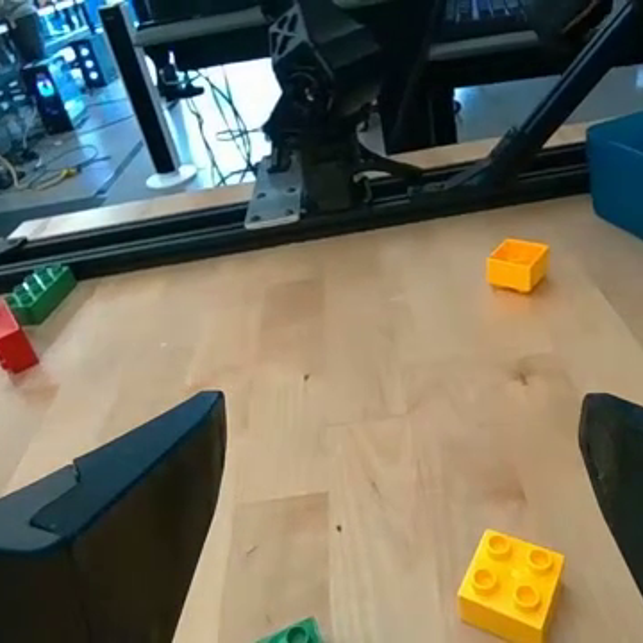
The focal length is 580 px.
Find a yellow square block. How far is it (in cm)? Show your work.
Location: (508, 592)
Opposite edges: (466, 573), (554, 604)
Size in the image = √((554 − 466)² + (604 − 573)²) = 93 px
Physical size ≈ 3.2 cm
Depth = focal length × physical size ÷ size in the image = 580 × 3.2 ÷ 93 = 20.0 cm
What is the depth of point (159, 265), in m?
0.530
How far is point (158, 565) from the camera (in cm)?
7.9
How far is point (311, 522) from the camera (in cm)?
27.5
